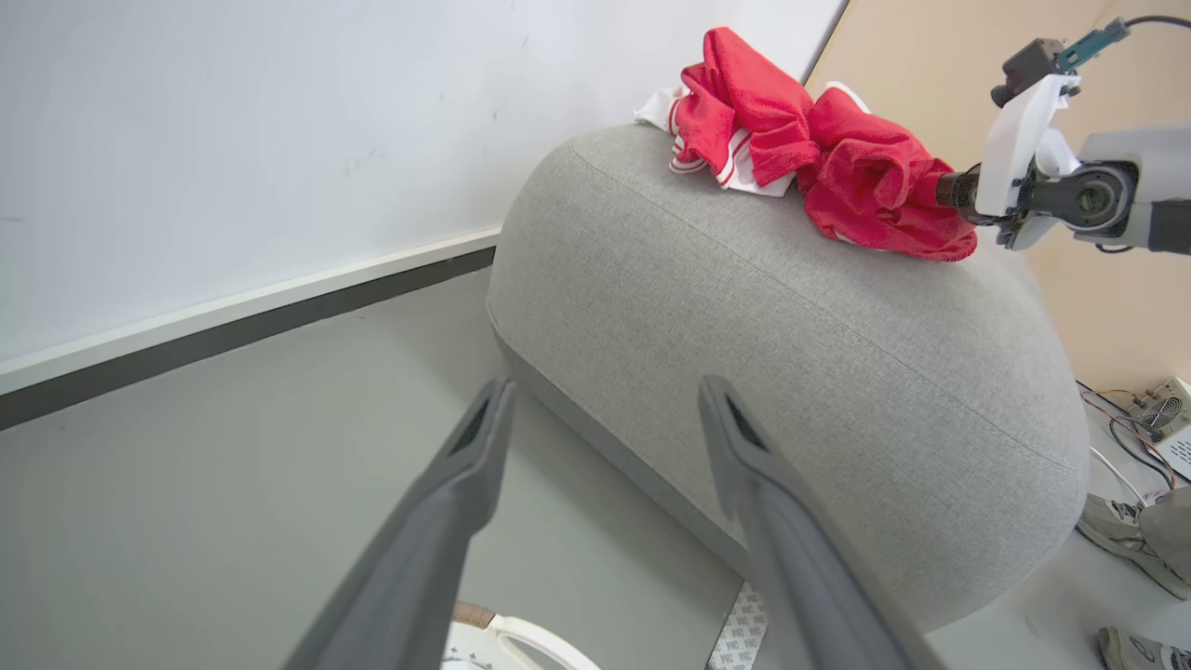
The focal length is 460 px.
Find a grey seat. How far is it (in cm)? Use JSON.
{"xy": [792, 353], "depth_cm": 34.7}
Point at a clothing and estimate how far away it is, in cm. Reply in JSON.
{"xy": [800, 150], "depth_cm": 37.7}
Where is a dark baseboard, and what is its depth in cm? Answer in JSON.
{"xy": [234, 330], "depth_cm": 51.8}
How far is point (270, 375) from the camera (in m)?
0.522
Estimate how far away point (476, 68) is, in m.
0.558
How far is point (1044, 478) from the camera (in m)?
0.303
